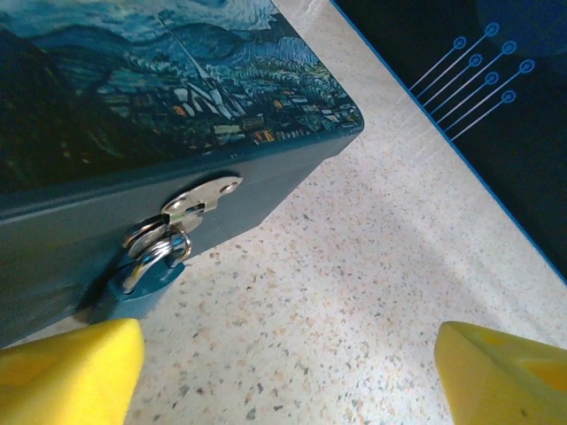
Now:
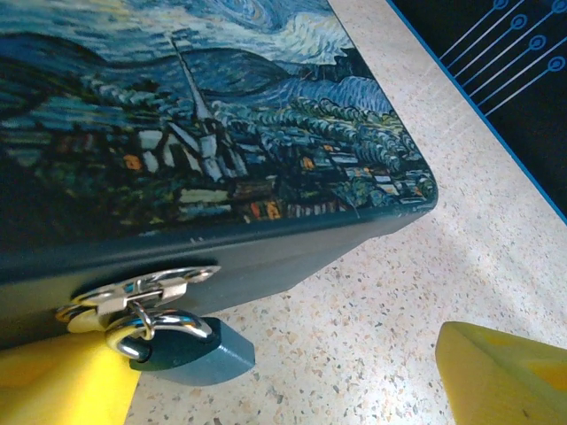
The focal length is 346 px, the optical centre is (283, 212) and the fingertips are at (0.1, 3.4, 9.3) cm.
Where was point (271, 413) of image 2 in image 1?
[300, 381]
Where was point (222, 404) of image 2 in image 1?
[262, 372]
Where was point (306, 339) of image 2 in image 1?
[322, 324]
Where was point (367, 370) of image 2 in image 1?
[371, 351]
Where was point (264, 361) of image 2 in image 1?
[291, 340]
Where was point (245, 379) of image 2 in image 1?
[278, 354]
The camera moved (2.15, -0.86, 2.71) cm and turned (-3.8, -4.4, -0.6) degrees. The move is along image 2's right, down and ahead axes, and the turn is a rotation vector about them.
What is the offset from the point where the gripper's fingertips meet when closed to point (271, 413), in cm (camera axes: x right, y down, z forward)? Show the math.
Same point in image 1: (300, 381)
Lens distortion: small
Without the rotation = (300, 381) rotated by (3.8, 4.4, 0.6) degrees = (324, 355)
Parallax in y = 355 - 413 = -58 px
Pixels from centre = 355 - 212 = 143 px
Depth = (focal length · move down - pixels from centre · move ahead) / parallax = (346 · (-0.86) - 143 · 2.71) / (-58) = (-297.56 - 387.53) / (-58) = -685.09 / (-58) = 11.8 cm
Right of the camera = (x - centre x) · depth / focal length = (271 - 283) · 11.8 / 346 = -0.4 cm
Down from the camera = (y - centre y) · depth / focal length = (413 - 212) · 11.8 / 346 = 6.9 cm
From the fingertips = (right, down, depth) - fingertips = (-0.4, 6.9, 11.8) - (0.1, 3.4, 9.3) = (-0.5, 3.5, 2.5) cm
Would closing now pinch that exact spot? no
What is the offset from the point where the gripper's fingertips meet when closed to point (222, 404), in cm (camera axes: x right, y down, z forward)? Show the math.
Same point in image 1: (262, 372)
Lens distortion: small
Without the rotation = (262, 372) rotated by (3.8, 4.4, 0.6) degrees = (287, 345)
Parallax in x = 287 - 222 = 65 px
Pixels from centre = 287 - 283 = 4 px
Depth = (focal length · move right - pixels from centre · move ahead) / parallax = (346 · 2.15 - 4 · 2.71) / 65 = (743.9 - 10.84) / 65 = 733.06 / 65 = 11.3 cm
Right of the camera = (x - centre x) · depth / focal length = (222 - 283) · 11.3 / 346 = -2.0 cm
Down from the camera = (y - centre y) · depth / focal length = (404 - 212) · 11.3 / 346 = 6.3 cm
From the fingertips = (right, down, depth) - fingertips = (-2.0, 6.3, 11.3) - (0.1, 3.4, 9.3) = (-2.1, 2.9, 2.0) cm
Would closing now pinch that exact spot? no
